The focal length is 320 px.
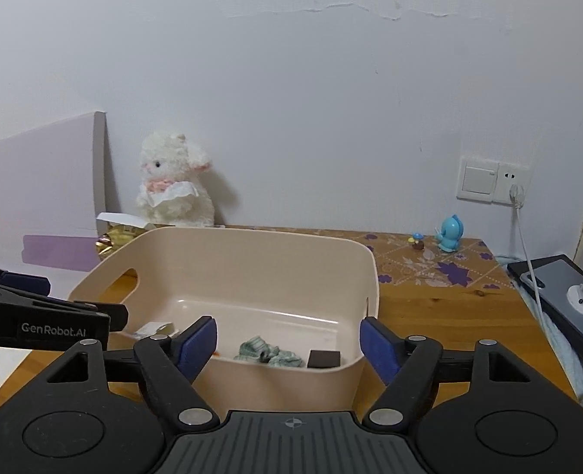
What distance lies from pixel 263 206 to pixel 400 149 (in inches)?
12.07

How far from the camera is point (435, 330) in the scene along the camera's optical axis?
0.389 metres

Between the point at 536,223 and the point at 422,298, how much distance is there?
0.418 metres

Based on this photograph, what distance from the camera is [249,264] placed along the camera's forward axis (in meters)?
0.410

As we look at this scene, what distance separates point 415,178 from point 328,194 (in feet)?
0.592

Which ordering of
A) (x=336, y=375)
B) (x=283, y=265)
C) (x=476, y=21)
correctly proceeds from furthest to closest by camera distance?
(x=476, y=21) → (x=283, y=265) → (x=336, y=375)

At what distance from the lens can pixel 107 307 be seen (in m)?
0.184

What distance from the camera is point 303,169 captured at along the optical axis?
2.094ft

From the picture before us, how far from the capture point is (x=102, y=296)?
0.469 meters

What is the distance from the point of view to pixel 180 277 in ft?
1.436

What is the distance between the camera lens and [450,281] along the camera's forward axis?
491 millimetres

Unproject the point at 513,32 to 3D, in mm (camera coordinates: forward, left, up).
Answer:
(435, -442, 418)

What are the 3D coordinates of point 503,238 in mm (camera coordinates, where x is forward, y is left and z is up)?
(626, -484, 1)

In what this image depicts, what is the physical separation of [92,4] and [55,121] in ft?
1.020

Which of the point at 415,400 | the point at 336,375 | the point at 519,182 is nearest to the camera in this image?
the point at 415,400

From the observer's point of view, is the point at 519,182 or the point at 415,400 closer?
the point at 415,400

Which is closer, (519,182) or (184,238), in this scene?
(184,238)

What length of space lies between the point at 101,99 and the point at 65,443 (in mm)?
797

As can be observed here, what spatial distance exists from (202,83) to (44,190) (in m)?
0.505

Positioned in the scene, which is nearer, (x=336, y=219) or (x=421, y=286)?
(x=421, y=286)

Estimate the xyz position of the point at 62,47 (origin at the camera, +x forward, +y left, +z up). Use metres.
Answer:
(0.562, 0.585, 0.489)

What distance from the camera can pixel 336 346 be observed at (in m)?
0.372

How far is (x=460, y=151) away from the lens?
0.570 m
